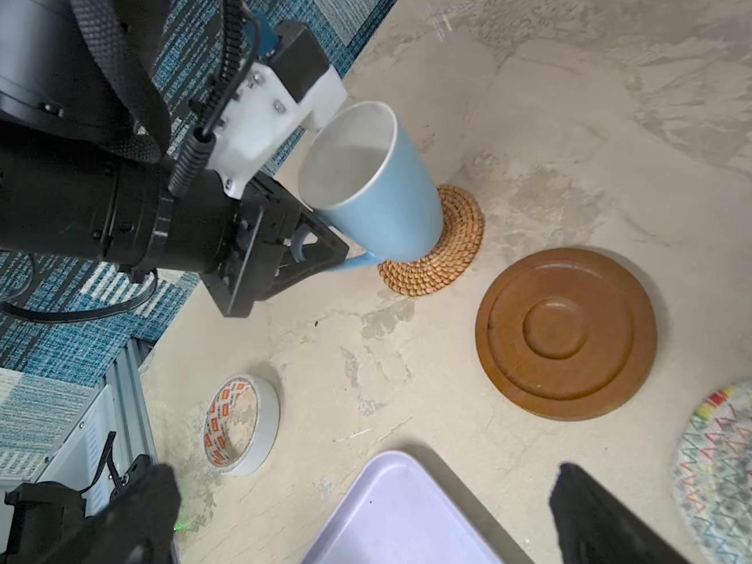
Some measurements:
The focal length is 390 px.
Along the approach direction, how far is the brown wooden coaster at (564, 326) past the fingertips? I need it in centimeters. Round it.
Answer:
16 cm or so.
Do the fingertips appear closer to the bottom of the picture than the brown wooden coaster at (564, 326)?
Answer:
Yes.
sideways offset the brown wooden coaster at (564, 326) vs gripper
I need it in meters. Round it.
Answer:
My estimate is 0.13 m to the right.
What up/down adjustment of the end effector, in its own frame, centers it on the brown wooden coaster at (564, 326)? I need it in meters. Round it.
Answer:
It's 0.06 m down in the gripper's frame.
